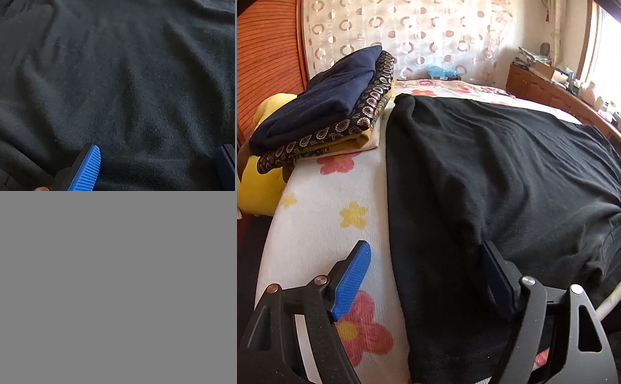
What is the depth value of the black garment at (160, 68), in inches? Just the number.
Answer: 6.3
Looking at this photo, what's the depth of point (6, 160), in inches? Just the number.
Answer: 5.4
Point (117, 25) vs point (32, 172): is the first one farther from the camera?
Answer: yes
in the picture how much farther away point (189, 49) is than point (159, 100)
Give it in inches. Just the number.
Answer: 1.1
